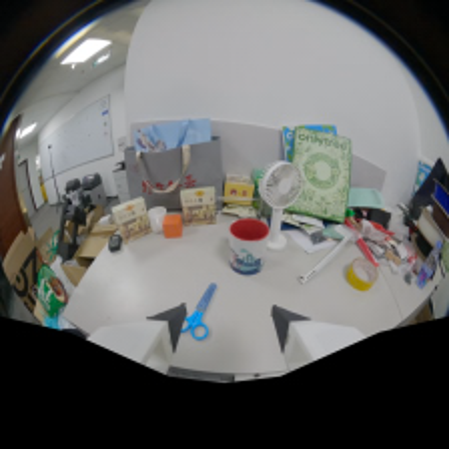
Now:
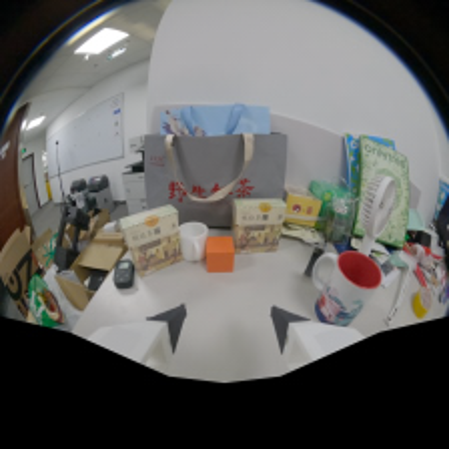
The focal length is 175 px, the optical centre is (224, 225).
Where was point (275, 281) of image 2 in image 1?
[207, 242]
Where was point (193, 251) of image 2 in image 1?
[156, 225]
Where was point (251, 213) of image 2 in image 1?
[190, 197]
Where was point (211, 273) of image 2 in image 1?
[167, 239]
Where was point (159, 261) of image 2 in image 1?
[136, 232]
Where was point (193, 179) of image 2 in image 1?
[155, 178]
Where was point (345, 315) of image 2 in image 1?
[242, 262]
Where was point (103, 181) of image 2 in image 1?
[95, 179]
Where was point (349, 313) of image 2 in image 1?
[243, 260]
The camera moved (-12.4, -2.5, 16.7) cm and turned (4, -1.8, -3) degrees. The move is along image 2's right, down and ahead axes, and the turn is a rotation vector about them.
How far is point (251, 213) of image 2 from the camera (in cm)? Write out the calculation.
Match in image 1: (190, 197)
Lens distortion: small
Without the rotation = (190, 197) rotated by (-4, 1.8, 3) degrees = (197, 208)
Shift in x = 197 - 251 = -54 px
Pixels from centre = 197 - 224 = -27 px
Depth = (focal length * move right - pixels from centre * move ahead) / shift = (175 * (-12.4) - (-27) * 16.7) / (-54) = (-2170 - (-450.9)) / (-54) = -1719.1 / (-54) = 31.8 cm
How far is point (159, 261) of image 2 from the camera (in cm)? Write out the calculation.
Match in image 1: (136, 232)
Lens distortion: too large to triangulate
Depth ≈ 30.7 cm
